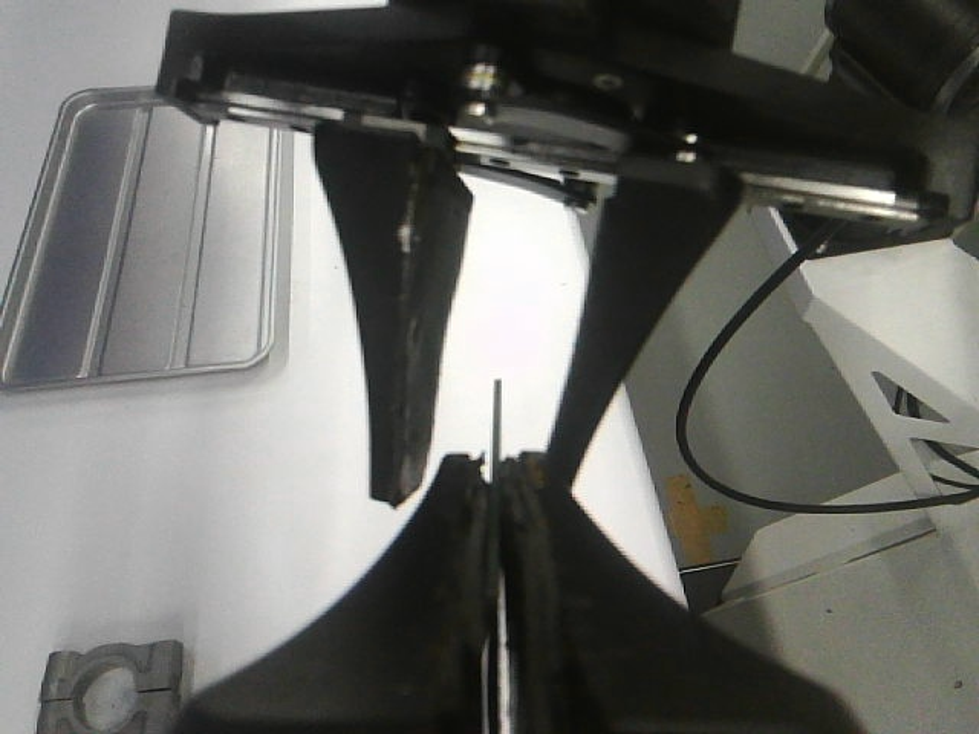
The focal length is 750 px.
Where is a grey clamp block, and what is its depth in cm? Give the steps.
Position in the image: (117, 688)
Opposite edges: (42, 687), (179, 687)
Apparent span = 179 − 42 = 137 px
Physical span ≈ 5.4 cm
Distance from the camera = focal length × physical span ÷ apparent span = 750 × 5.4 ÷ 137 = 29.6 cm
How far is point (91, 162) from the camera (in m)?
0.483
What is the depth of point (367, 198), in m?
0.140
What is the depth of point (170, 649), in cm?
30.9
